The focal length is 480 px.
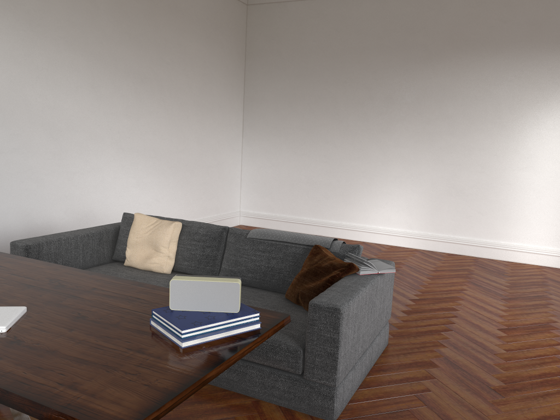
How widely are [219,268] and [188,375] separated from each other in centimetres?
239

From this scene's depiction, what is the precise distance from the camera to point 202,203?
7.44 metres

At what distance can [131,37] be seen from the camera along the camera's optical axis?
574cm

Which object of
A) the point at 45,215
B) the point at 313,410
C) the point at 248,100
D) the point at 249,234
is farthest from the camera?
the point at 248,100

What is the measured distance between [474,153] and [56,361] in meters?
6.34

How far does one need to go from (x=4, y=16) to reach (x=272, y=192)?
15.4 ft

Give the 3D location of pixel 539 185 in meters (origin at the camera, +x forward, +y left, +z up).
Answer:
(6.42, -3.44, 0.47)

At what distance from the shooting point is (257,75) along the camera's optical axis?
26.3 feet

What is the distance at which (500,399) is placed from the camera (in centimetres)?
295

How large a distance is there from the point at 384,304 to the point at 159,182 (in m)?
4.01

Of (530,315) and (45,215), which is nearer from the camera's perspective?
(530,315)

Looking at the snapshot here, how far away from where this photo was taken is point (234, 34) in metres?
7.72

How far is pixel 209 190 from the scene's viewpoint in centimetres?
757

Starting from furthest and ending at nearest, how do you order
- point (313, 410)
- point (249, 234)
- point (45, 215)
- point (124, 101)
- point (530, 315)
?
point (124, 101), point (45, 215), point (530, 315), point (249, 234), point (313, 410)

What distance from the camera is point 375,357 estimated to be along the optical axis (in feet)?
11.0

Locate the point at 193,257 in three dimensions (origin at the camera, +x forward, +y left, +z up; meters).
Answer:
(3.93, 0.70, -0.30)

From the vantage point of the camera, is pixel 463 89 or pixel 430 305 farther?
pixel 463 89

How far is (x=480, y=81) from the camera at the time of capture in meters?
6.57

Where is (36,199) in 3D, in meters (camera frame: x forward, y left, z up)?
(4.83, 2.43, 0.21)

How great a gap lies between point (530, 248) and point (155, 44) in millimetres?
5604

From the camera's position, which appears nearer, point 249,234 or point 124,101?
point 249,234

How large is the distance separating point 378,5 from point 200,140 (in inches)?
128

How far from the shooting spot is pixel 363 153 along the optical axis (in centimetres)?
740
